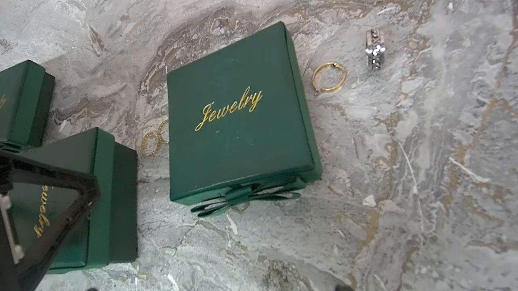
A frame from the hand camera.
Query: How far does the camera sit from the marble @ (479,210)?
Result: I'd say 13.4 cm.
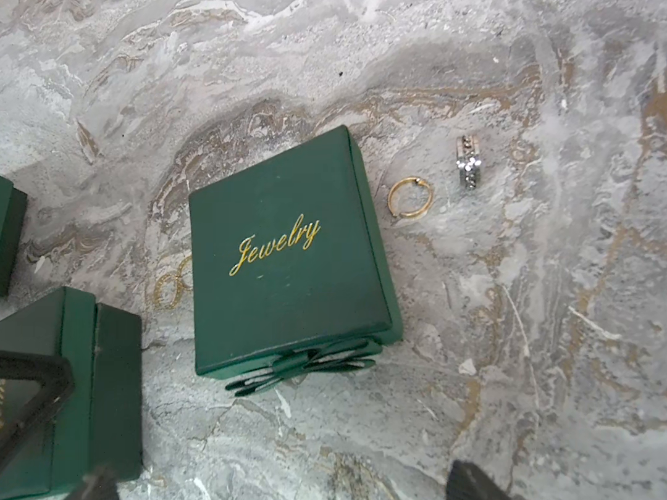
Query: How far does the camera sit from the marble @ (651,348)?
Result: I'd say 14.2 cm.
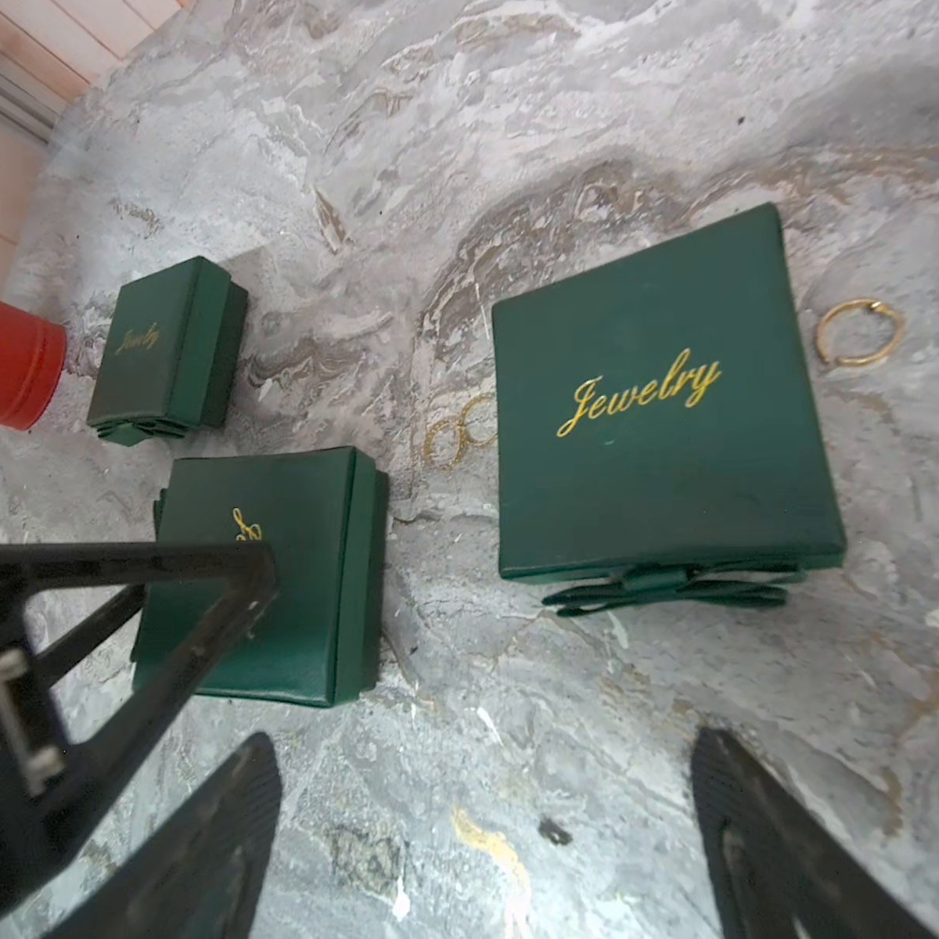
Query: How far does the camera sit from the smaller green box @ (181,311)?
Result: I'd say 27.8 cm.
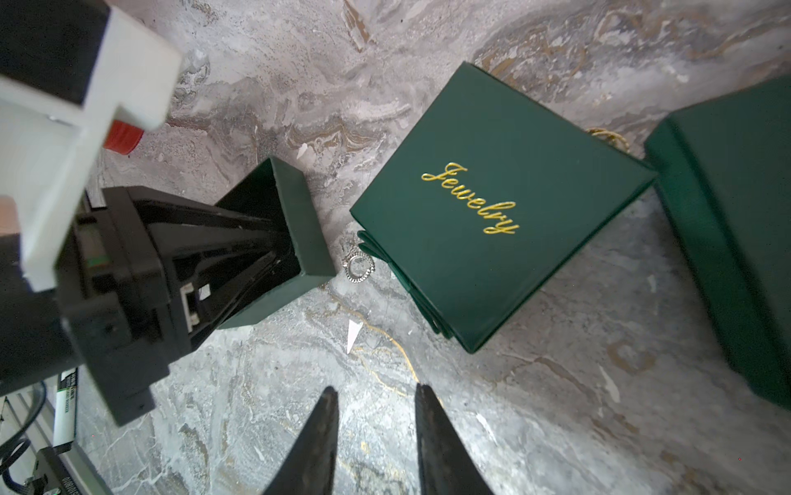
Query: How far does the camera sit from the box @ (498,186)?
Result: I'd say 11.1 cm.
